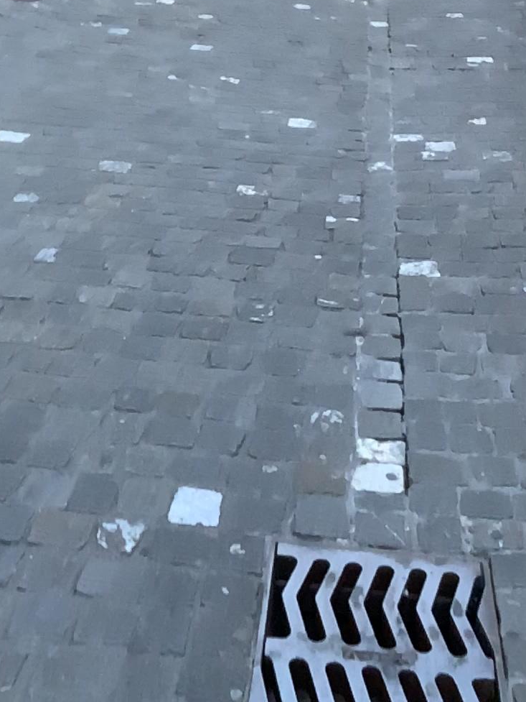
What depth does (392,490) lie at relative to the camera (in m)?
2.22

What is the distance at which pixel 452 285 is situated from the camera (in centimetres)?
302

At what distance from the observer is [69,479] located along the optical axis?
86.0 inches

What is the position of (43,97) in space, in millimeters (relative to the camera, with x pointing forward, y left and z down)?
(4266, 828, -952)

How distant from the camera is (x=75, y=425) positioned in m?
2.34

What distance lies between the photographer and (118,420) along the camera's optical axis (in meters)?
2.37

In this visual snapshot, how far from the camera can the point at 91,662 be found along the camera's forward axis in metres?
1.79

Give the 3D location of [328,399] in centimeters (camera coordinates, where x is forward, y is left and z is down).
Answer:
(250, -14, 10)

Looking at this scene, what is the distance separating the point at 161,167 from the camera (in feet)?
12.1

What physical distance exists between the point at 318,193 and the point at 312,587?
177 cm

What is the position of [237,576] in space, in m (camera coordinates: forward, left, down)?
(2.00, 0.04, 0.38)

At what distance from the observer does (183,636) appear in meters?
1.86

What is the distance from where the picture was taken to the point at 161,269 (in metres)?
3.01
